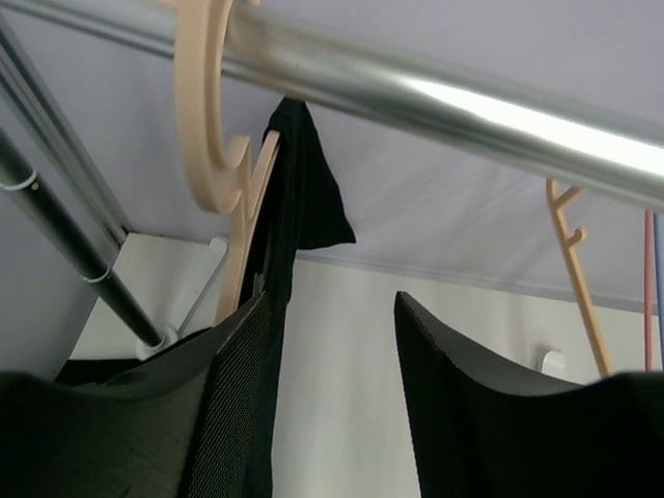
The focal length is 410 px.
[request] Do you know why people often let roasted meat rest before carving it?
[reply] Resting helps the meat hold on to its juices when it is cut.
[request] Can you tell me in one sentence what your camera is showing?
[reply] I'm looking up past my two dark gripper fingers at a shiny bar, with beige hangers and a piece of black fabric against pale surfaces.
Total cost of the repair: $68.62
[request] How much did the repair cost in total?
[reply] The repair cost $68.62 in total.
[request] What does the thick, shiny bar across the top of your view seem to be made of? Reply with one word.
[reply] Metal
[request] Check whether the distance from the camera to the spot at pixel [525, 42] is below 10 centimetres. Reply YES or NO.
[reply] NO.
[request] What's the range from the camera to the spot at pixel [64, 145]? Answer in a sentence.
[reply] The scene depth at the spot at pixel [64, 145] is 48.5 centimetres.
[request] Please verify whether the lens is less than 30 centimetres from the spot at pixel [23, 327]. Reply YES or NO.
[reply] NO.
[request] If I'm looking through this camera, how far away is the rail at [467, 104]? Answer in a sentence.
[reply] The distance between the lens and the rail at [467, 104] is 9.7 centimetres.
